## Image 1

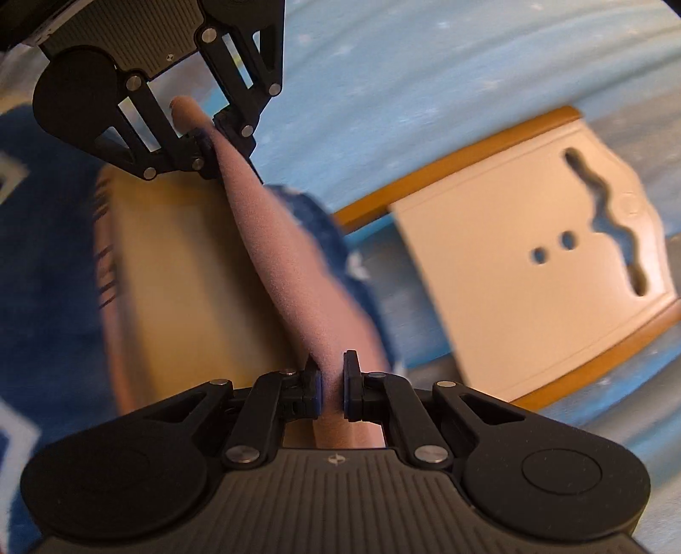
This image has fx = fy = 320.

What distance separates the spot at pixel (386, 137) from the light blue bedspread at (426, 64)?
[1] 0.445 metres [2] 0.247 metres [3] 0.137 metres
3
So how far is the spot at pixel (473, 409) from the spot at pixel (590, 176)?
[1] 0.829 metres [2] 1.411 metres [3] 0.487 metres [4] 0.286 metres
3
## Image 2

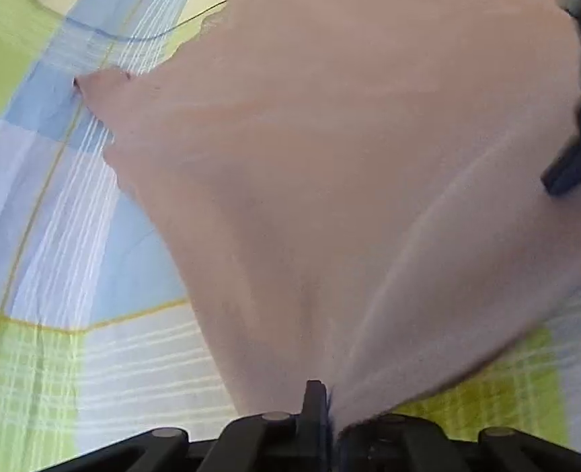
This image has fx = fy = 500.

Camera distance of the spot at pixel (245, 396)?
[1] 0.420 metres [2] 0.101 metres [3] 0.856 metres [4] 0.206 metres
4
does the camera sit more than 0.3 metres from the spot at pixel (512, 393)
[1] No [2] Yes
1
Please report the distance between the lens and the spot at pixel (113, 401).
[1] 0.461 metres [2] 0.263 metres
2
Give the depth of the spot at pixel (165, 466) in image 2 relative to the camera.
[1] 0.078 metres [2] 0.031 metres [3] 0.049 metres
1
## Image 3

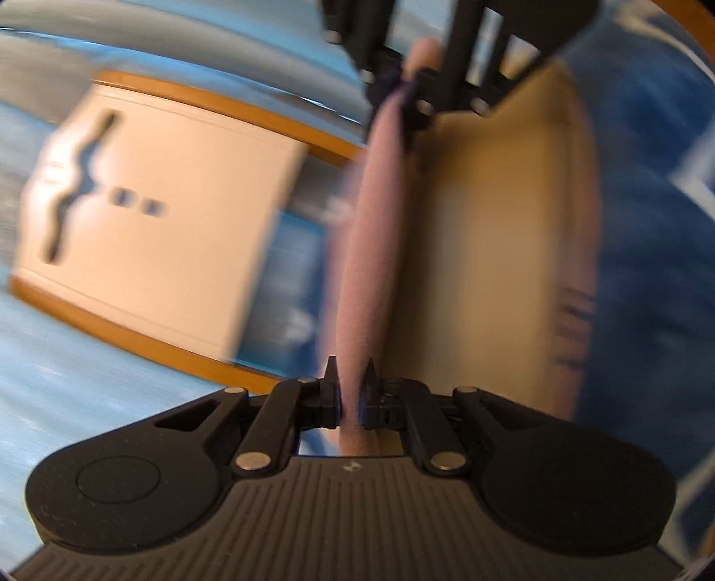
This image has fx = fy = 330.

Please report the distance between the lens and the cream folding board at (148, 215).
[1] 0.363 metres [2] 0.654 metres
1
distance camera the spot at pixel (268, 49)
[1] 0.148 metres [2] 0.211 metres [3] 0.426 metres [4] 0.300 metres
3
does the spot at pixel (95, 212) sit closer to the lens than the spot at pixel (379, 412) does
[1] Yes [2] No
2
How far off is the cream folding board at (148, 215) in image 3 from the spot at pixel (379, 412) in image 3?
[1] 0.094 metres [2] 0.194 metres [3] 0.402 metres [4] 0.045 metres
3
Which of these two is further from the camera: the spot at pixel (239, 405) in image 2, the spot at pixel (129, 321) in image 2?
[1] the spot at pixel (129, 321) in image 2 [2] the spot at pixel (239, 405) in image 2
1
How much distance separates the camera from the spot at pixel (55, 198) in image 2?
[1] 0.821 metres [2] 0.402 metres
2
